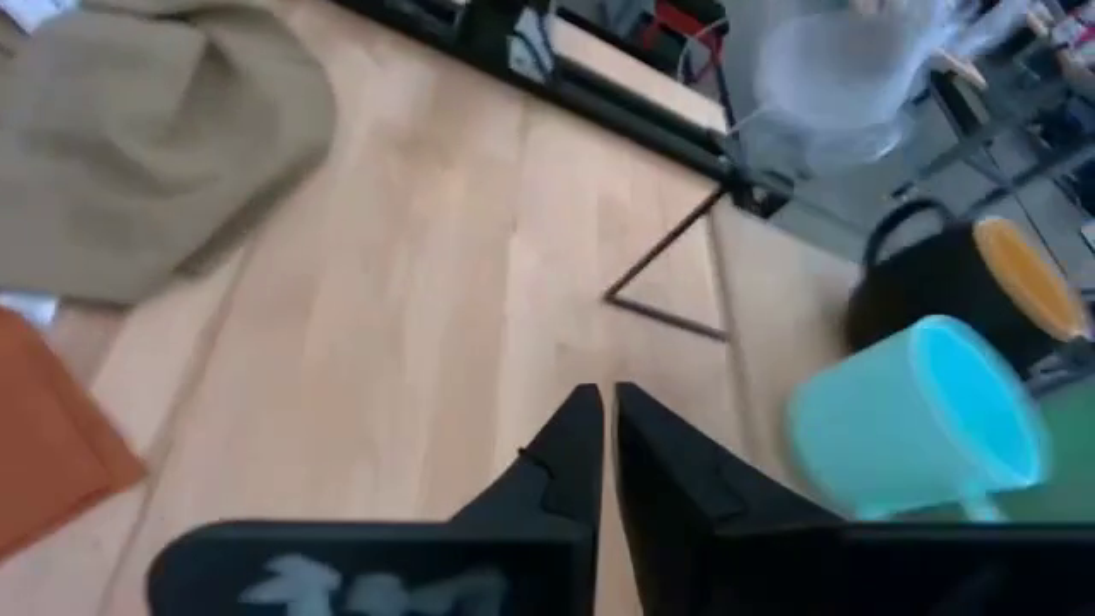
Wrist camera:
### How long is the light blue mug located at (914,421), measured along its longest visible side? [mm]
113 millimeters

